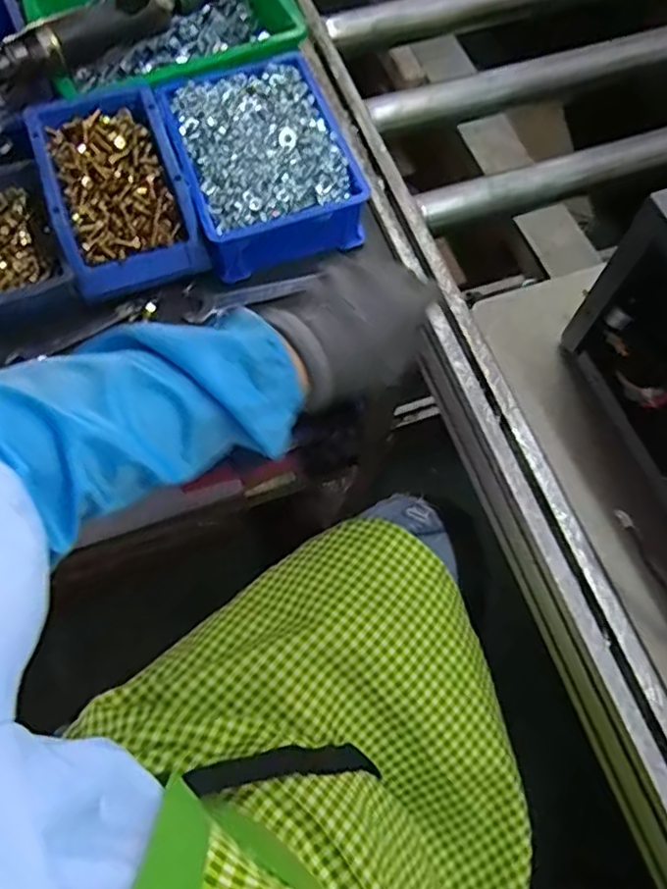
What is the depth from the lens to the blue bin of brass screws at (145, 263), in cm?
56.8
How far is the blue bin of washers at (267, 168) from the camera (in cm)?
59.5
